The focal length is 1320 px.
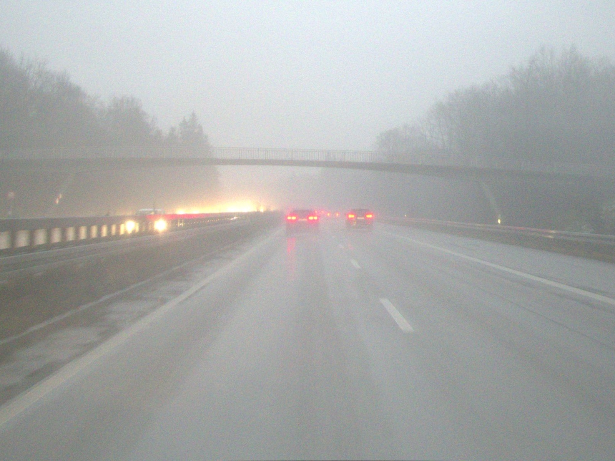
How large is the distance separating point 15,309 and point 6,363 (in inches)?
136

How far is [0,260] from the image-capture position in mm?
18631

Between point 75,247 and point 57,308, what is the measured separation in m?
6.56

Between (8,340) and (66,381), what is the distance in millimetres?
1857

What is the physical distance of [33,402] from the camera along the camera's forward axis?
33.8ft

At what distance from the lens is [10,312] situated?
53.3ft

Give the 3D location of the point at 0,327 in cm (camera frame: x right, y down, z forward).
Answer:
(-342, 108, 1474)

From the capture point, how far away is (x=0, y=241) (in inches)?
733

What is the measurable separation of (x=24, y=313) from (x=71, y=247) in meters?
7.79

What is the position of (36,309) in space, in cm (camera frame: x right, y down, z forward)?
(-350, 101, 1709)

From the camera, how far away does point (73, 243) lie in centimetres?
2405

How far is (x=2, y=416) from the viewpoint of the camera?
9.43 meters

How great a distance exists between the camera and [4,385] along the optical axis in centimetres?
1152

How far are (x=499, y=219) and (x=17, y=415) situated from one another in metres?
58.5

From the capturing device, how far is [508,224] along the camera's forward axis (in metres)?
66.9

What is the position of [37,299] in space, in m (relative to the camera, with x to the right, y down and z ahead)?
(-3.74, 0.96, 18.32)

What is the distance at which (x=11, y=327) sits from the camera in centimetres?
1487

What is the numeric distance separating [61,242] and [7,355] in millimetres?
9765
